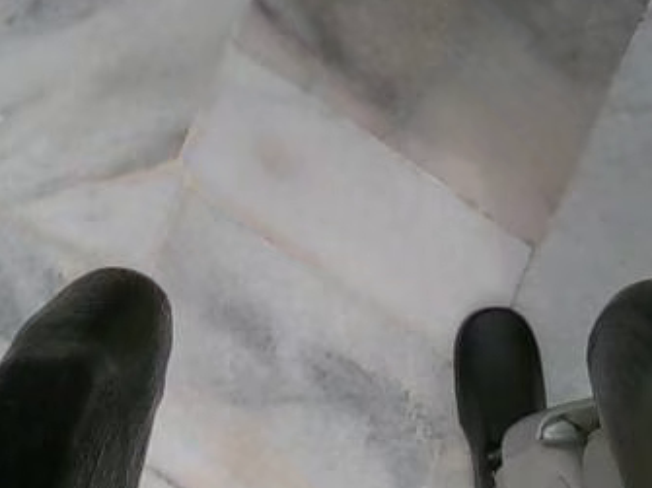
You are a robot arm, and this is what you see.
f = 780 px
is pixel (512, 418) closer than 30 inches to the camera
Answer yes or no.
Yes
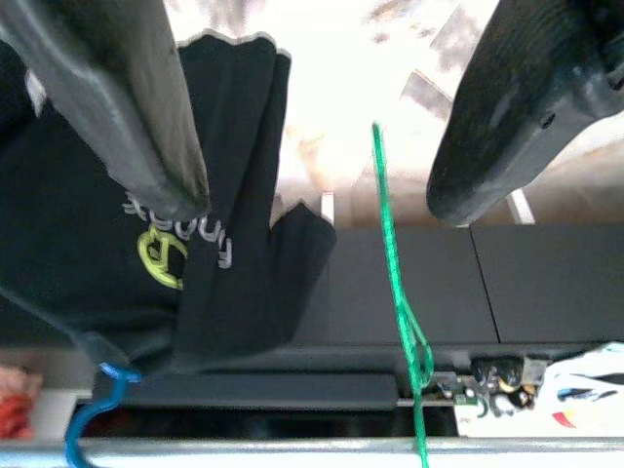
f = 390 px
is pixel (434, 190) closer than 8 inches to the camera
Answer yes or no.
Yes
